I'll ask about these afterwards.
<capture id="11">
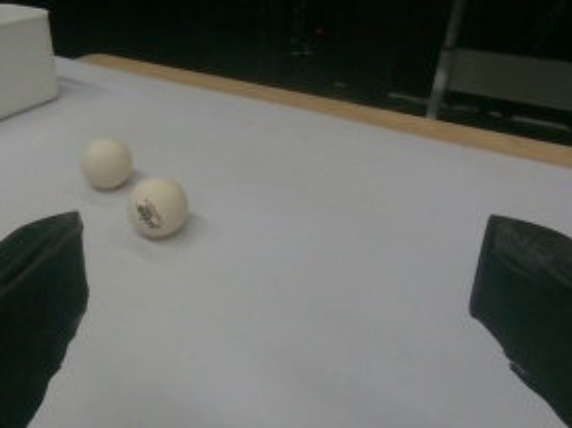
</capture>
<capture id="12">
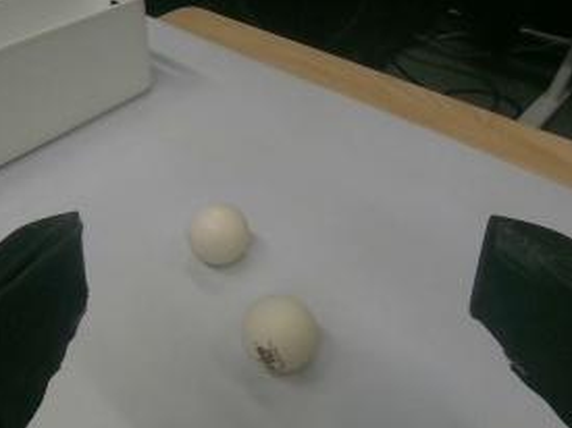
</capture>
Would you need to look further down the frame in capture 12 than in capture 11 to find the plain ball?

Yes

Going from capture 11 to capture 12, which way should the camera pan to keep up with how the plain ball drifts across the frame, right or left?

Right

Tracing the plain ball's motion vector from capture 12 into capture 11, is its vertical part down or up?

Up

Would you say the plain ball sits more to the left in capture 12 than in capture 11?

No

